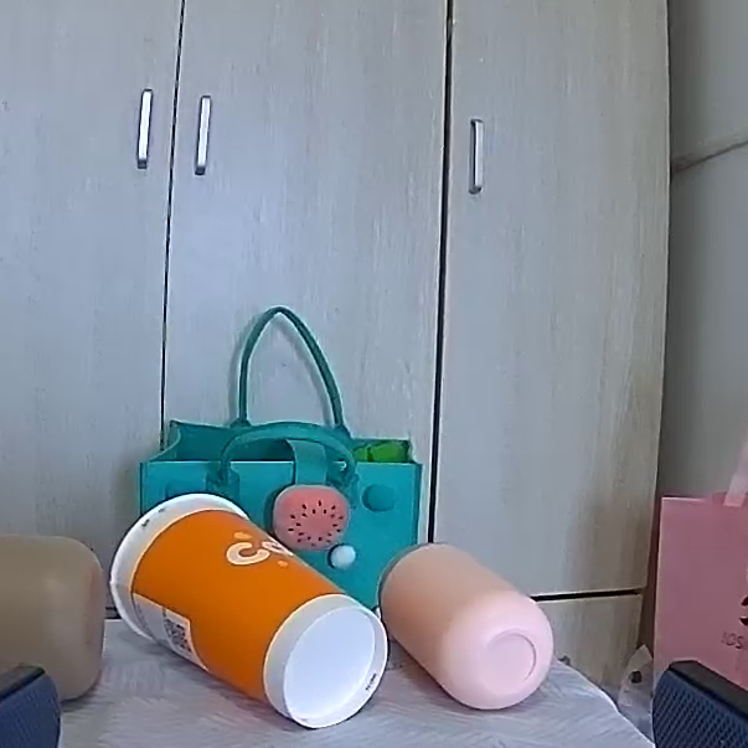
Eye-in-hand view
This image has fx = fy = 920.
### Jaw opening for the orange paper cup at (200, 582)?
I'd say 67mm.

### Let me know whether the pink cup at (481, 638) exceeds 30mm in width. Reply YES or NO.
YES

### Say the depth of the orange paper cup at (200, 582).
428mm or so.

### How far is the orange paper cup at (200, 582) located from the pink cup at (481, 638)?
It comes to 134mm.

